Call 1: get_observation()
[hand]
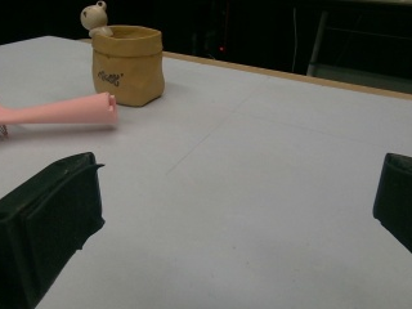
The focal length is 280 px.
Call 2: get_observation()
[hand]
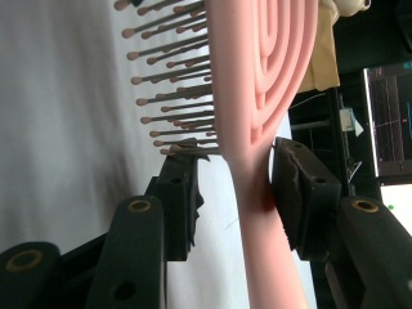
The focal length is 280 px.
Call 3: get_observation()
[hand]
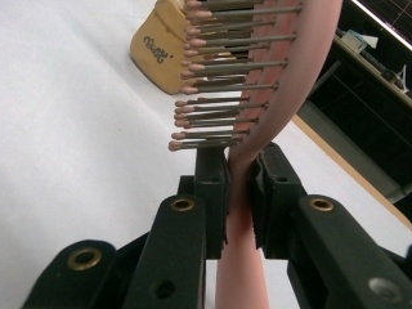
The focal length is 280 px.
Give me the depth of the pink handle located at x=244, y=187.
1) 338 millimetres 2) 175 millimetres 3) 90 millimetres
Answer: 3
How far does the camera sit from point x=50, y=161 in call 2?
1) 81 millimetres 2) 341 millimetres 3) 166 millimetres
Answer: 1
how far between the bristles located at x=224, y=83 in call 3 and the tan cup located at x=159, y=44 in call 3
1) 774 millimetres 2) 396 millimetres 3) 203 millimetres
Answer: 3
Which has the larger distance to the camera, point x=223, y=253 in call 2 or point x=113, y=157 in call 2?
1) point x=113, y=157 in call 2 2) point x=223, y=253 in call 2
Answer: 2
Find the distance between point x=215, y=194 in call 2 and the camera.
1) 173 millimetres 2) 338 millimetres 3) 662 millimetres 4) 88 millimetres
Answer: 1
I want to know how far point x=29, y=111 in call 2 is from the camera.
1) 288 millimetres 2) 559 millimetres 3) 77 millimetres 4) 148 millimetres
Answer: 3
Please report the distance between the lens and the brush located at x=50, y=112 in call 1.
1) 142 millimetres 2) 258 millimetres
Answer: 2
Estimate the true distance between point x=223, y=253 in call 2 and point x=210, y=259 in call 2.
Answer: 17 millimetres.
